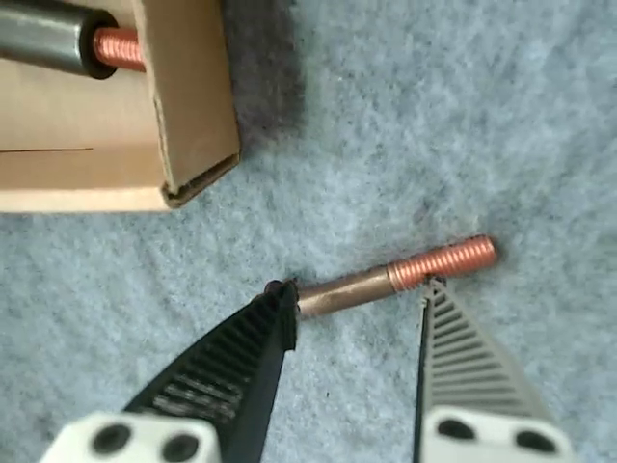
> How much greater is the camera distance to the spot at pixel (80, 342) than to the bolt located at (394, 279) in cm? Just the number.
6.2
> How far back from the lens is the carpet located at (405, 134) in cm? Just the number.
11.7
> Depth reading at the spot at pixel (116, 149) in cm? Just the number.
14.3
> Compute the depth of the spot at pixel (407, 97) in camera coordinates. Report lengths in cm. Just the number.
11.3
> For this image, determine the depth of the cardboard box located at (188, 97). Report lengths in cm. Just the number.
10.4
